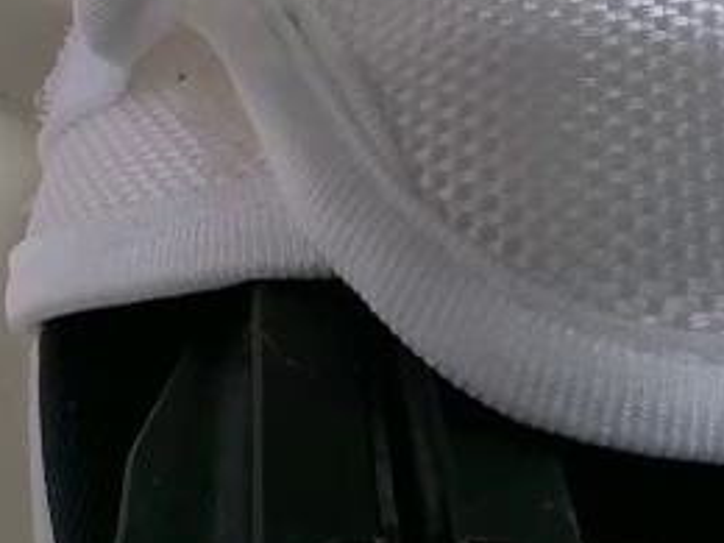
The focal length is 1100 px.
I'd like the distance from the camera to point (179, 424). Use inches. ~2.6 in
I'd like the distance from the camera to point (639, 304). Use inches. ~2.5 in
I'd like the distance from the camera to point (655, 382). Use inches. ~2.4 in
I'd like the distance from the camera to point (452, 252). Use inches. ~2.5 in
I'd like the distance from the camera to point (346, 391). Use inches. ~2.5 in
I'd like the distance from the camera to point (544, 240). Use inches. ~2.5 in
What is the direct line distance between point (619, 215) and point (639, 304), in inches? ~0.2 in
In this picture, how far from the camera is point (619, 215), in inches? ~2.5 in
